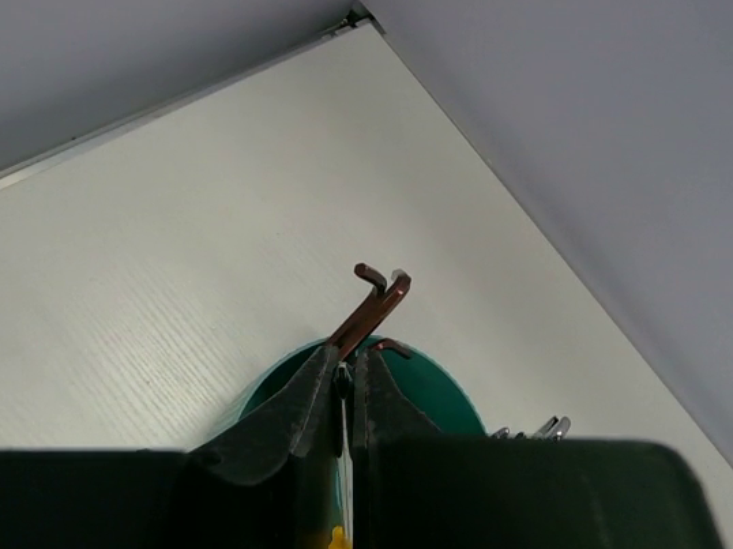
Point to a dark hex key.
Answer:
(372, 301)

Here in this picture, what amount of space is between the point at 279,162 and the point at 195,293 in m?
0.126

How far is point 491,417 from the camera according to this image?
40.4 centimetres

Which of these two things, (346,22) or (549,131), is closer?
(549,131)

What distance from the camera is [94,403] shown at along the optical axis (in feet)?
0.947

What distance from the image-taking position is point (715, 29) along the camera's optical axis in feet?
1.184

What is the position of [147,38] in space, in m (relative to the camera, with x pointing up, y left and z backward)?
(0.160, 0.148, -0.365)

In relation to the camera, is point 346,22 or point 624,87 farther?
point 346,22

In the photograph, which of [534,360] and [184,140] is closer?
[184,140]

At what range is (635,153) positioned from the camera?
1.435ft

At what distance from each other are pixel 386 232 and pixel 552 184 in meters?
0.182

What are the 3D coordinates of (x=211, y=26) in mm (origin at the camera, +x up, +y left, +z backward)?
(186, 116, -405)

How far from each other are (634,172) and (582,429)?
220 millimetres

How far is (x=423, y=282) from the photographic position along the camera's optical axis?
42.3cm

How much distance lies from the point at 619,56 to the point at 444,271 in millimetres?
209

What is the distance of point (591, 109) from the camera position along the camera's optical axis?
440 millimetres

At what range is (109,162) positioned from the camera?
0.346 m

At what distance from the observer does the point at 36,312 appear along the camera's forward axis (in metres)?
0.293
